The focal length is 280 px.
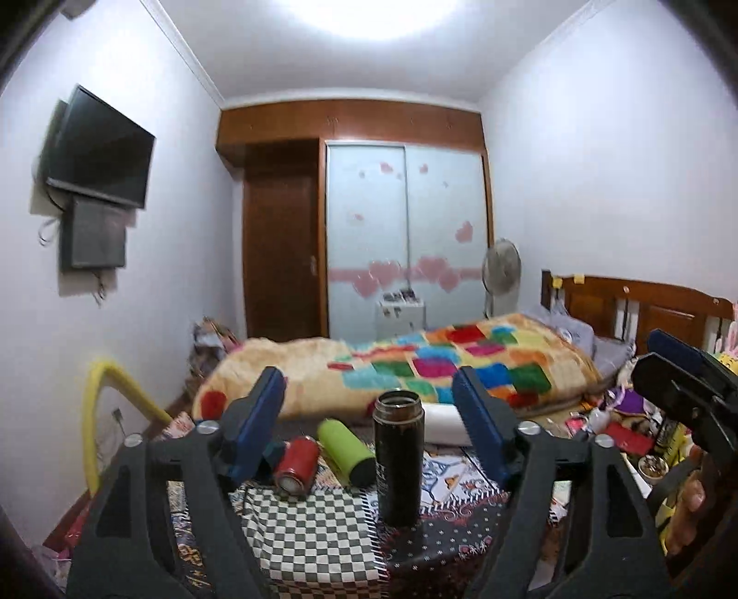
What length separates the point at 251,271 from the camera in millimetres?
2885

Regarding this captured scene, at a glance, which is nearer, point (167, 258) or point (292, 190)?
point (167, 258)

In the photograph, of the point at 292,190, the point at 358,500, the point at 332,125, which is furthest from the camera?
the point at 292,190

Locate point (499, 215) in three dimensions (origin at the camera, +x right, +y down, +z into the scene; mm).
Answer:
(1179, -734, 2313)

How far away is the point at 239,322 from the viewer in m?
2.915

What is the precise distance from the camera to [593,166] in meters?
1.089

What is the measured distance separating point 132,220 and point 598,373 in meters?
2.405

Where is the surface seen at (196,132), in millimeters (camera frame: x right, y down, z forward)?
(-1391, -1325, 1688)

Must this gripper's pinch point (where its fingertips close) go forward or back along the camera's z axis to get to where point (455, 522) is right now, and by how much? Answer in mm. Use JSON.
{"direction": "forward", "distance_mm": 168}

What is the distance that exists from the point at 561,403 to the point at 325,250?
2.014 m

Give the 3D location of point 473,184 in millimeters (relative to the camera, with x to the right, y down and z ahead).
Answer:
(968, -1049, 2383)

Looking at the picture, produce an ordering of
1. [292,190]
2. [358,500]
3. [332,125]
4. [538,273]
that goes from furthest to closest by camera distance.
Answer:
1. [292,190]
2. [332,125]
3. [538,273]
4. [358,500]

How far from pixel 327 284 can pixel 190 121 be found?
5.946ft

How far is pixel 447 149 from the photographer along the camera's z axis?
2321 mm

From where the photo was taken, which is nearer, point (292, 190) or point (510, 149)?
point (510, 149)

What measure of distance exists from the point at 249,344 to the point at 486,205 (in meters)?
2.333

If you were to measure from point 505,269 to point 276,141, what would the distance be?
221.7 cm

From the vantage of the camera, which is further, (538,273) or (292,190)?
(292,190)

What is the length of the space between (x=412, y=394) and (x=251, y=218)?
9.818 feet

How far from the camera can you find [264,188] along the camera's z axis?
9.199ft

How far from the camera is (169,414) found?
136.2cm

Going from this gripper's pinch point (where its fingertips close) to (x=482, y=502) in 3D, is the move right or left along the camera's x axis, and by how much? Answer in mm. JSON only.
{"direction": "right", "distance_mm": 178}

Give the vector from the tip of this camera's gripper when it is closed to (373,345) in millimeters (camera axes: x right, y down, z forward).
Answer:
(20, 206, 1251)

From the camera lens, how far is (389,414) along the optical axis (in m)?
0.302

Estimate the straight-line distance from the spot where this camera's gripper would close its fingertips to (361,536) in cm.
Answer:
33.6

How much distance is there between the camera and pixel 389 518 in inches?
12.14

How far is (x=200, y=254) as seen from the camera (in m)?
2.034
